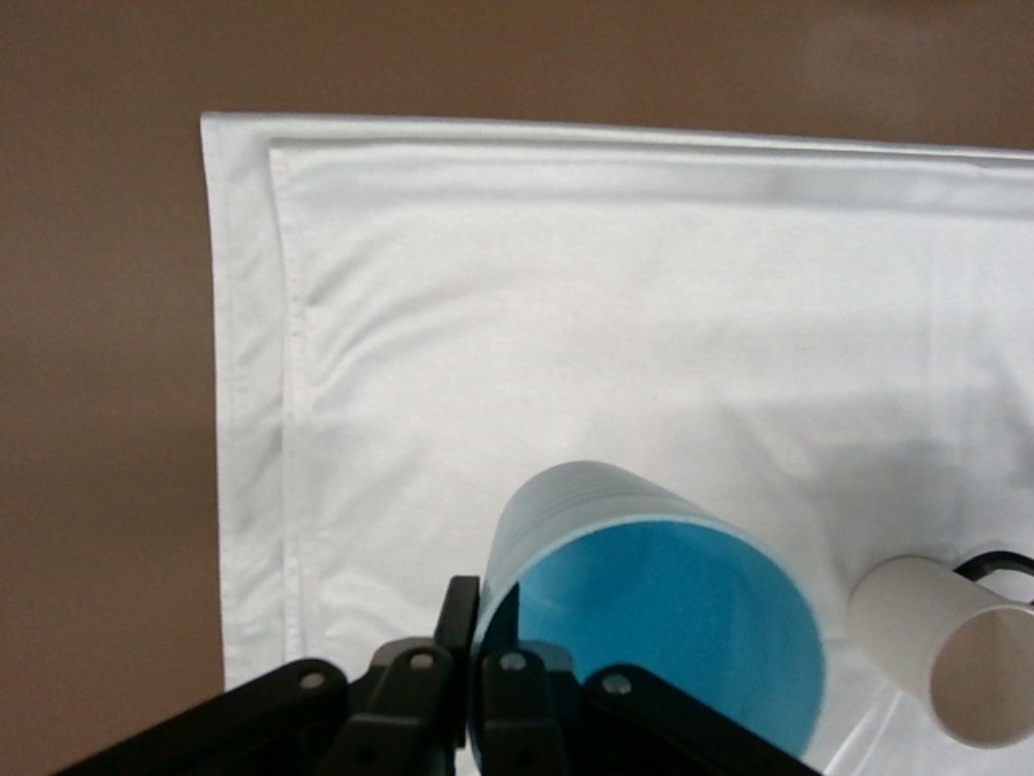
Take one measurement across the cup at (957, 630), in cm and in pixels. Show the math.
True span ≈ 8.4 cm
Edge pixels: (923, 704), (978, 585)
Span in the image = √((978 − 923)² + (704 − 585)²) = 131 px
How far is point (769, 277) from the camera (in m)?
0.420
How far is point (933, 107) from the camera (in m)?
0.417
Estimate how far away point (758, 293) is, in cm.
42.1
